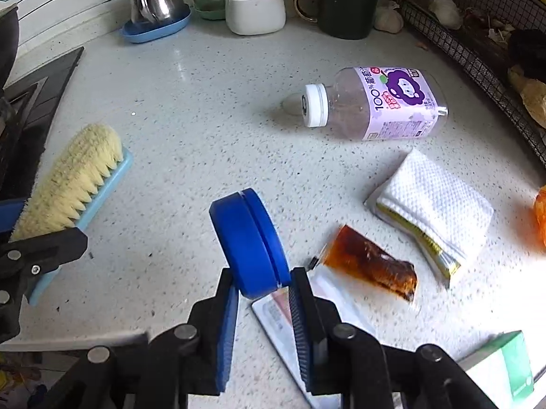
Operator: quick one: does the grape juice bottle move right or left to get to the blue lid?
Robot: left
Operator: versus the blue lid, is the grape juice bottle farther or closer in camera depth?
Robot: farther
Operator: Does the grape juice bottle need to move down or up in the image so that it reaches the blue lid?
Robot: down
Operator: With the gripper camera view in mind, would the blue lid be wider than 0.036 m? Answer yes or no.
Robot: no
